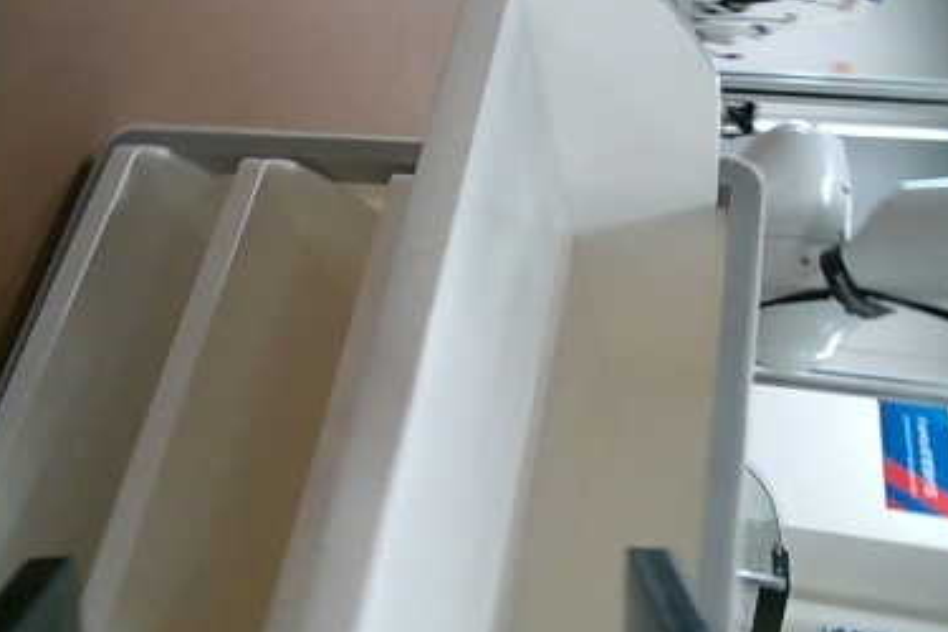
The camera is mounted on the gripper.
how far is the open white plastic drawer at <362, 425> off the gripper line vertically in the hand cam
1.0 centimeters up
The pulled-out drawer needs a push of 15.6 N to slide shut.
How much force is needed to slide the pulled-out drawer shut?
It needs a push of 15.6 N.
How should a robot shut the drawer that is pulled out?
Push evenly on the middle of its front so that it slides in straight without jamming.
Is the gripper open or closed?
The gripper is open, with its two dark fingers spread wide apart.
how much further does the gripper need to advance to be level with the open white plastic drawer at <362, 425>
5.1 centimeters
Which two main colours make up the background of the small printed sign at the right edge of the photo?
Blue and red
